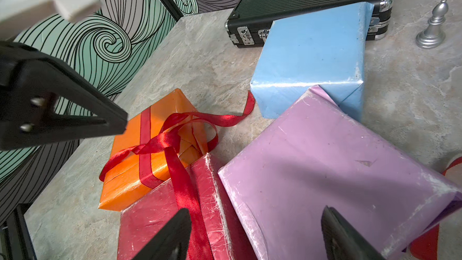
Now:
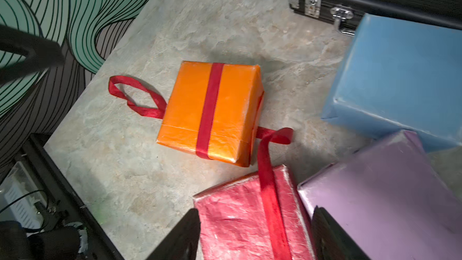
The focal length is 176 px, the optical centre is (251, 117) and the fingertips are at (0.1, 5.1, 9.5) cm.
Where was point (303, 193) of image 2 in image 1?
[221, 173]
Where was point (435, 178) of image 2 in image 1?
[341, 117]
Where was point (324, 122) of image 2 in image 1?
[268, 120]
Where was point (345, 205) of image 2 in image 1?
[258, 171]
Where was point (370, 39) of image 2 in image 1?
[277, 35]
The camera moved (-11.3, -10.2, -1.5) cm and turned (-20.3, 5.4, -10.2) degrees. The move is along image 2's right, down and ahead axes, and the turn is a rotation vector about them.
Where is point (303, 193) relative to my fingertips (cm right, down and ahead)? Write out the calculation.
Same point in image 1: (221, 173)
Lens distortion: small
Without the rotation = (221, 173) rotated by (20.3, -5.4, 10.2) degrees = (201, 102)
Shift in x = 201 - 303 = -102 px
Pixels from centre = 201 - 251 = -50 px
Depth = (focal length * move right - pixels from centre * move ahead) / shift = (176 * (-11.3) - (-50) * (-1.5)) / (-102) = (-1988.8 - 75) / (-102) = -2063.8 / (-102) = 20.2 cm
Right of the camera ≈ 5.9 cm
Down from the camera ≈ 8.2 cm
From the fingertips = (right, down, depth) - fingertips = (5.9, 8.2, 20.2) - (0.1, 5.1, 9.5) = (5.8, 3.1, 10.7) cm
Would closing now pinch that exact spot? no
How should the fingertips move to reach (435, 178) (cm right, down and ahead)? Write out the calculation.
Same point in image 1: (341, 117)
Lens distortion: small
Without the rotation = (341, 117) rotated by (20.3, -5.4, 10.2) degrees = (329, 69)
Shift in y = 69 - 178 = -109 px
Pixels from centre = 69 - 117 = -48 px
Depth = (focal length * move down - pixels from centre * move ahead) / shift = (176 * (-10.2) - (-48) * (-1.5)) / (-109) = (-1795.2 - 72) / (-109) = -1867.2 / (-109) = 17.1 cm
Right of the camera ≈ 17.9 cm
Down from the camera ≈ 5.6 cm
From the fingertips = (right, down, depth) - fingertips = (17.9, 5.6, 17.1) - (0.1, 5.1, 9.5) = (17.8, 0.5, 7.6) cm
Would closing now pinch that exact spot? no
